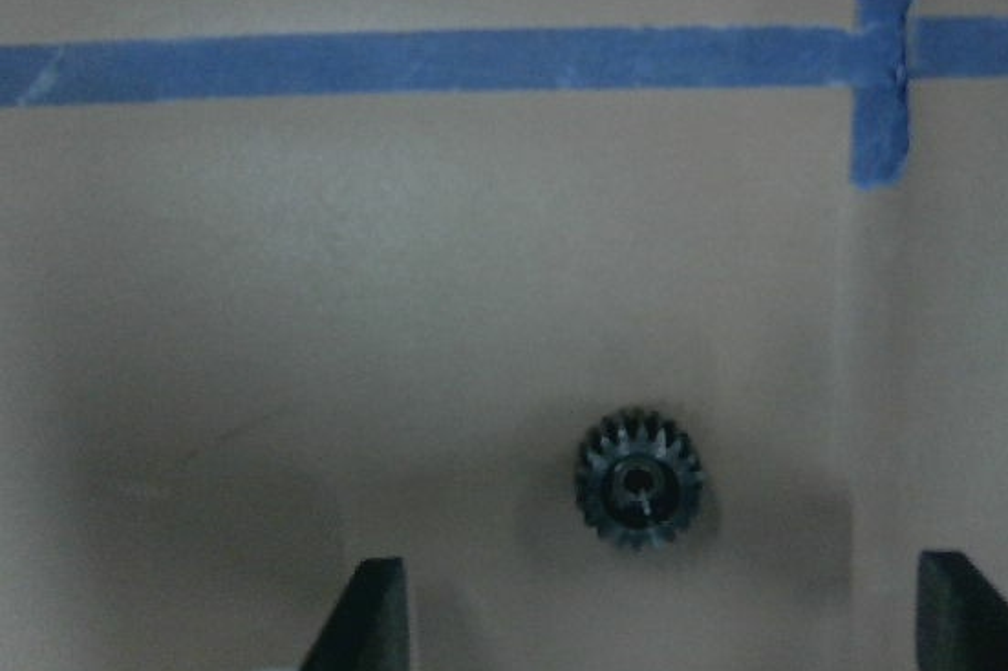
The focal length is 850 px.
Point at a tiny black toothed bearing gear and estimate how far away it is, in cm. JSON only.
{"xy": [641, 476], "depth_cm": 14.7}
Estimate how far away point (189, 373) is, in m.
0.150
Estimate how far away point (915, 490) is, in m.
0.153
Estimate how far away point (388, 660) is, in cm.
13.4
